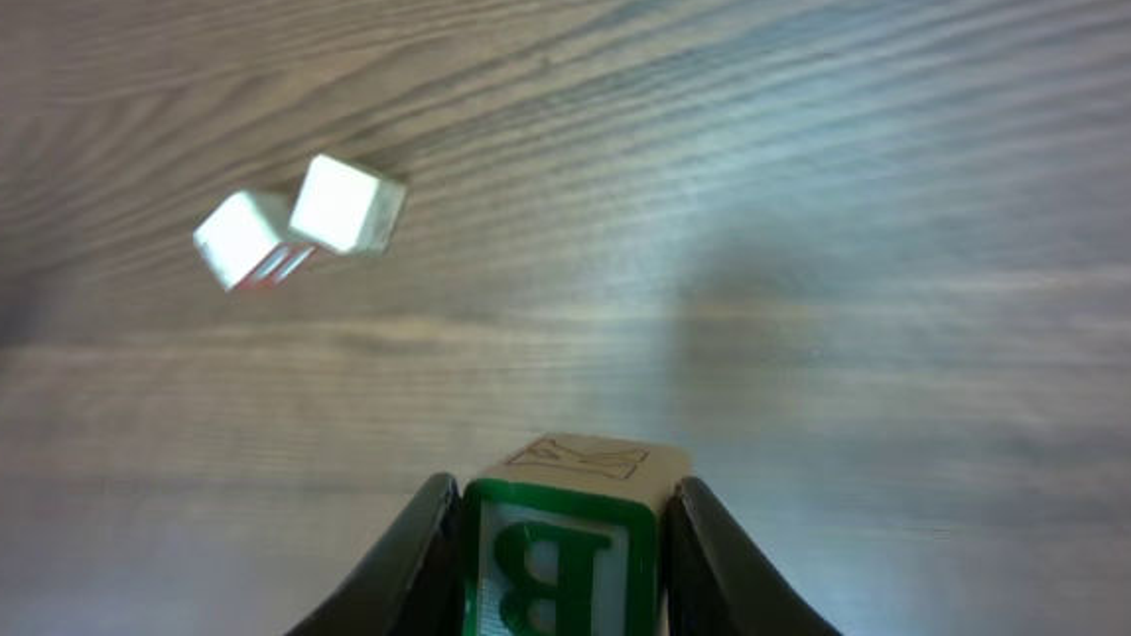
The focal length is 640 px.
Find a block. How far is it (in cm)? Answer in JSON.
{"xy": [564, 507], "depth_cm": 8.3}
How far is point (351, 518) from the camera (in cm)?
29.4
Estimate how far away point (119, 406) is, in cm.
32.8
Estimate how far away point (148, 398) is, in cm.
32.3
